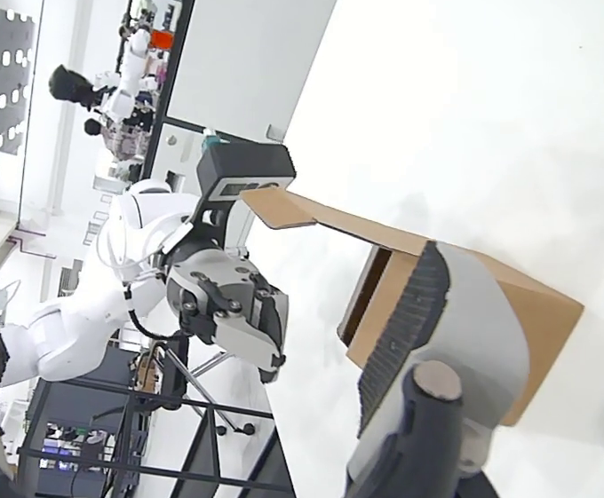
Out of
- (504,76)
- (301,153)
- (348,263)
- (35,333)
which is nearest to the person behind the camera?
(504,76)

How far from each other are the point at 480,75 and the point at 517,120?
0.07 metres

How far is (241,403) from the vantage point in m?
2.40

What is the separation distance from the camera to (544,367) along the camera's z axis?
0.26m

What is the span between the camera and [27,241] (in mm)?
5354

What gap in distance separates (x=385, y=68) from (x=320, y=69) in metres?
0.21

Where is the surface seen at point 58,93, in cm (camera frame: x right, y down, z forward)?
(-133.6, -86.3, 213.4)

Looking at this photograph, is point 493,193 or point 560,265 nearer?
point 560,265

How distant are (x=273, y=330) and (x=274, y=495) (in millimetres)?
1703

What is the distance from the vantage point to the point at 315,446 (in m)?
0.44

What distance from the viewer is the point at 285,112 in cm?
98.8

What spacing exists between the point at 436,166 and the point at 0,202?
650.8 centimetres

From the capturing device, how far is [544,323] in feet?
0.81

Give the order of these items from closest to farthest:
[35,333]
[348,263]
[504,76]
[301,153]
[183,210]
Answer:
1. [504,76]
2. [183,210]
3. [348,263]
4. [35,333]
5. [301,153]

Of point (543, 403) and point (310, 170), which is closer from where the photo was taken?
point (543, 403)

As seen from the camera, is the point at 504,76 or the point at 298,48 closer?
the point at 504,76

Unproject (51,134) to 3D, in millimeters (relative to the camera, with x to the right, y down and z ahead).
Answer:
(-3324, -1543, 5161)

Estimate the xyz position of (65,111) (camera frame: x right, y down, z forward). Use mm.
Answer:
(-3074, -1809, 5075)

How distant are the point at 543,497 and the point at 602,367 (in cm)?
7.5

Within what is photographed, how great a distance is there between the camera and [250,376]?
2394mm

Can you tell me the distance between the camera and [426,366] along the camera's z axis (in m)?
0.08

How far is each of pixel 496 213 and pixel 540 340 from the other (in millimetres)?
98

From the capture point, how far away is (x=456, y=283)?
0.10 m
